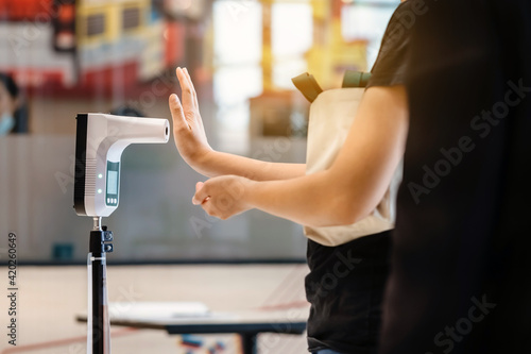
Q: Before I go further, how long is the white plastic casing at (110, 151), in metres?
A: 0.180 m
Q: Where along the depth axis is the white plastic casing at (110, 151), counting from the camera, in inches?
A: 70.3 in
